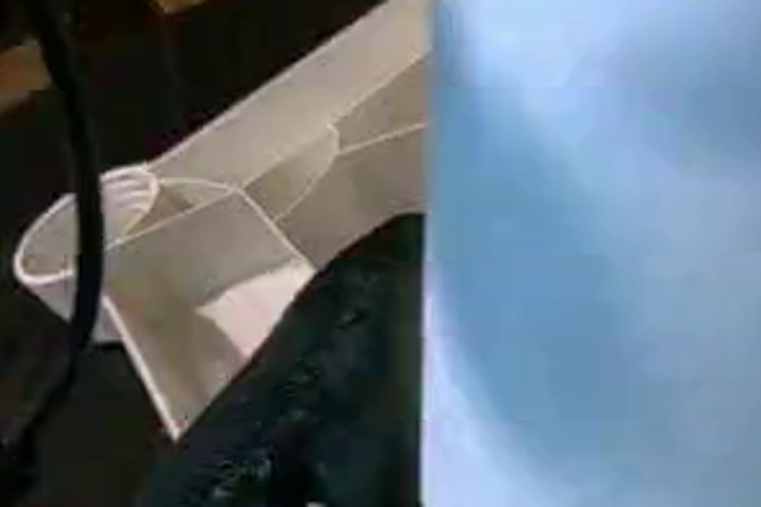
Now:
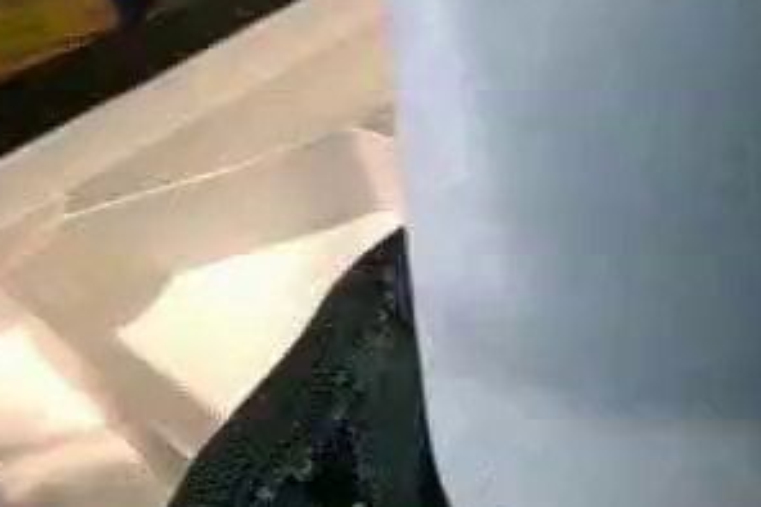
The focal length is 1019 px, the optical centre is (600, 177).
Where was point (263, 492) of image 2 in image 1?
on the gripper
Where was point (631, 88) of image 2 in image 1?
out of view
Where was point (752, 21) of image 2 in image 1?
out of view
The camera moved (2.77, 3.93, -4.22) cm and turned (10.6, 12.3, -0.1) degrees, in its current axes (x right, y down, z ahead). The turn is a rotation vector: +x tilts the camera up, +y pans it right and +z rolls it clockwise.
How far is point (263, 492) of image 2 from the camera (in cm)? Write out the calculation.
Same point in image 1: it moves with the camera, so can't triangulate
Estimated depth ~ 6.4 cm
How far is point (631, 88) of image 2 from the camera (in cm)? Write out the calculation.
Same point in image 1: out of view, so can't triangulate
Estimated depth ~ 4.9 cm
